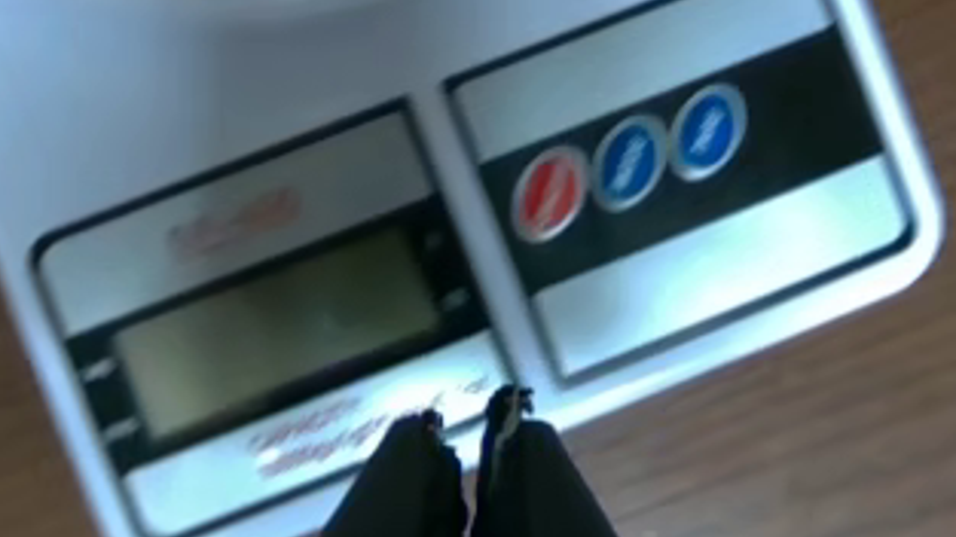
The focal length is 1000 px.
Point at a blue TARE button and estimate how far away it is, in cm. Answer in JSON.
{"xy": [710, 123], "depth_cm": 16.6}
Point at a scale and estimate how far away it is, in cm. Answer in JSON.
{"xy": [548, 175], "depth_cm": 16.5}
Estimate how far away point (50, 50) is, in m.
0.163
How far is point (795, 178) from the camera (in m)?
0.167
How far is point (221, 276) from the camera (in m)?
0.161
